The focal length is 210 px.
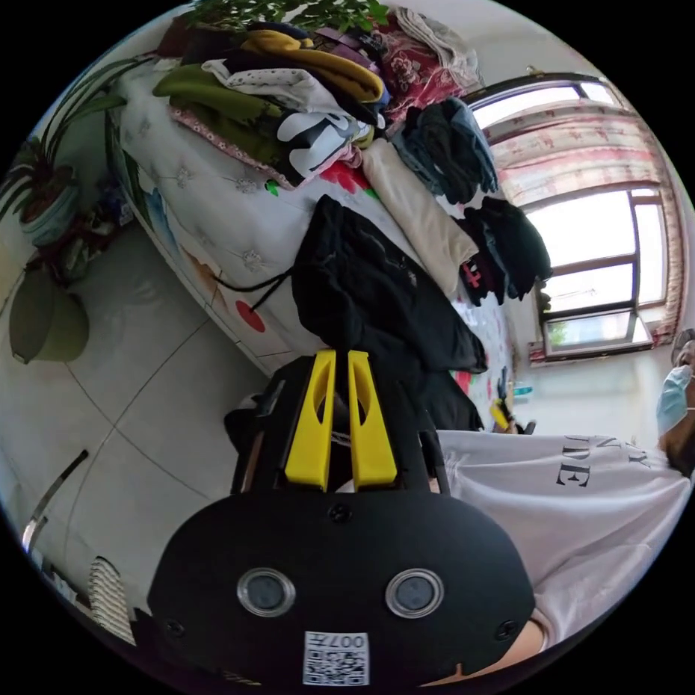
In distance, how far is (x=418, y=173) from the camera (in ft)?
1.872

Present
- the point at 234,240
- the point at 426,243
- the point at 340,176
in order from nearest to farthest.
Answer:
the point at 234,240, the point at 340,176, the point at 426,243

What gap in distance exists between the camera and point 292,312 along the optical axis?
0.328m

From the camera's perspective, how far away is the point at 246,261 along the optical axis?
28.6 cm

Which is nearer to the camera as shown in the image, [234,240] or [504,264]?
[234,240]

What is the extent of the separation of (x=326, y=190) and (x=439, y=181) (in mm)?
505

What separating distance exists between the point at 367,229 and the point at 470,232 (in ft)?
1.913

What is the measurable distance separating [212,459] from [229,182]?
41.44 inches

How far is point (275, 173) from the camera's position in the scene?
0.242m

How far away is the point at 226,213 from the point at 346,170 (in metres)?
0.322

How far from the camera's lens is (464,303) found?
77.0 cm

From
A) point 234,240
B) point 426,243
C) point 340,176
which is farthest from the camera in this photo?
point 426,243

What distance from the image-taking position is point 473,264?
0.723 meters

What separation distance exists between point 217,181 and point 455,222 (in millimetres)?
751

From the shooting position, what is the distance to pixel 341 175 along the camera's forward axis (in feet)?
1.279

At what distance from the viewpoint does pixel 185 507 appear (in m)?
0.621

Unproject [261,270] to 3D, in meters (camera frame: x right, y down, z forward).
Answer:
(-0.127, -0.115, 0.289)

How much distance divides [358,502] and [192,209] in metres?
0.430

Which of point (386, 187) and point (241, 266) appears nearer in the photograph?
point (241, 266)

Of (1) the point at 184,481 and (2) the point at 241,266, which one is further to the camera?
(1) the point at 184,481

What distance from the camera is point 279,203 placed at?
284 millimetres

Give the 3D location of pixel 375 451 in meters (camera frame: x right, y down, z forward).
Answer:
(0.010, 0.036, 0.068)

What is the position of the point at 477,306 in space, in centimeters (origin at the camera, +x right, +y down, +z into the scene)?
(61.6, -20.0, 88.3)
